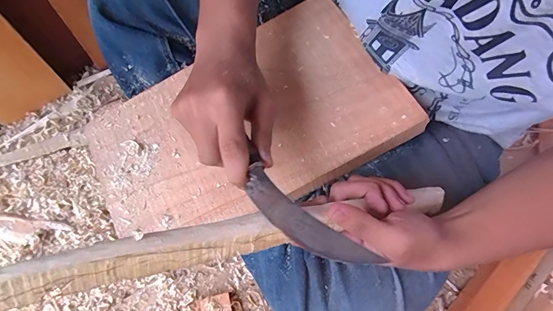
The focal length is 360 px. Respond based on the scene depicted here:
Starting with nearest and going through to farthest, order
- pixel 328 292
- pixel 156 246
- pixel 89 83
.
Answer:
pixel 156 246 → pixel 328 292 → pixel 89 83

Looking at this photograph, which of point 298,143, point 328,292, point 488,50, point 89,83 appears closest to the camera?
point 488,50

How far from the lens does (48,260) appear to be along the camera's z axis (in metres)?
0.177

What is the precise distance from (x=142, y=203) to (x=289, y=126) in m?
0.172

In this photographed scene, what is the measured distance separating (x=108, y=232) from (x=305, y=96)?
0.356 m

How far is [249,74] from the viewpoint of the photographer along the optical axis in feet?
0.963

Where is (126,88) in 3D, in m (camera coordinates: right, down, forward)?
(-0.192, -0.085, 0.452)

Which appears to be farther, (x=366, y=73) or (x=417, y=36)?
(x=366, y=73)

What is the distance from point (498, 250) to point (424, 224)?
0.078m

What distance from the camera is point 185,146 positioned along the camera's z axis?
15.12 inches

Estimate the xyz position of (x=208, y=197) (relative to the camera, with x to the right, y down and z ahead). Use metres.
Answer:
(-0.069, 0.042, 0.356)

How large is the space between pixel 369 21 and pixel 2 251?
1.879ft

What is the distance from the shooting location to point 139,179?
37.6cm

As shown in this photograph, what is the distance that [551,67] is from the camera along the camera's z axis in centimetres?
24.0

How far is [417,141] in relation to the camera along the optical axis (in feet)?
1.280

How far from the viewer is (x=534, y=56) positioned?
0.801ft

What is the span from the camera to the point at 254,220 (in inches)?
9.36

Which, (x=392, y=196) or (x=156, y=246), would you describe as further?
(x=392, y=196)

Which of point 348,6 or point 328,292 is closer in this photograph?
point 328,292

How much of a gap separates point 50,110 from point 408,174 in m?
0.532

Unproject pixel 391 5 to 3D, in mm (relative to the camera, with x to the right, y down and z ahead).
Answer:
(92, -121, 301)

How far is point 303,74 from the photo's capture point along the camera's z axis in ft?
1.286

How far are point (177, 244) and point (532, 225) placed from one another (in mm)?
288
